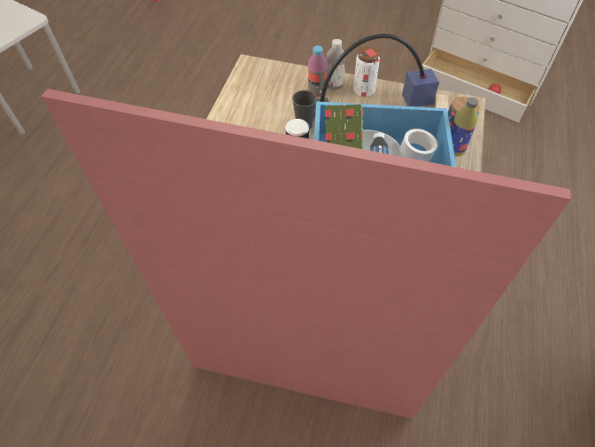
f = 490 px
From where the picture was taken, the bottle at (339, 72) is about 1.58 m away.
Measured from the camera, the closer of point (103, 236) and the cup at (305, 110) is the cup at (305, 110).
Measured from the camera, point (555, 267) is 2.20 m away.
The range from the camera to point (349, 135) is 1.27 m.
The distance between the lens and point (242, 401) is 1.90 m.
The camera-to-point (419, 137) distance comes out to 1.41 m.
